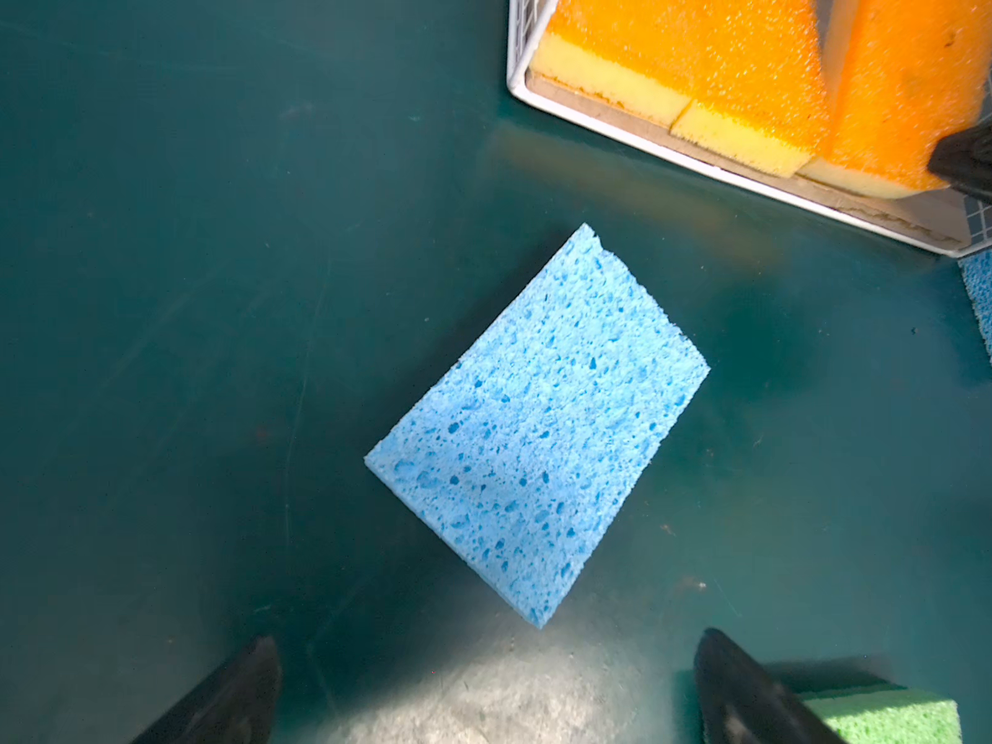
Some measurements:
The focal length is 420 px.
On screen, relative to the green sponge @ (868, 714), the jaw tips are higher.
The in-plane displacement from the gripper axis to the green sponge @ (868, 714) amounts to 15.1 cm to the right and 8.2 cm down.
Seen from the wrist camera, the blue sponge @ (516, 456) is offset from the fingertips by 1.2 cm to the right.
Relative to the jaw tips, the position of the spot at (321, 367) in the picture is higher.
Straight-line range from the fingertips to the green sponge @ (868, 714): 17.5 cm.
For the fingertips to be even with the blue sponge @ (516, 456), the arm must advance 5.6 cm.
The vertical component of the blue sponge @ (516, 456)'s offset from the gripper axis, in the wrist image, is 1.4 cm up.
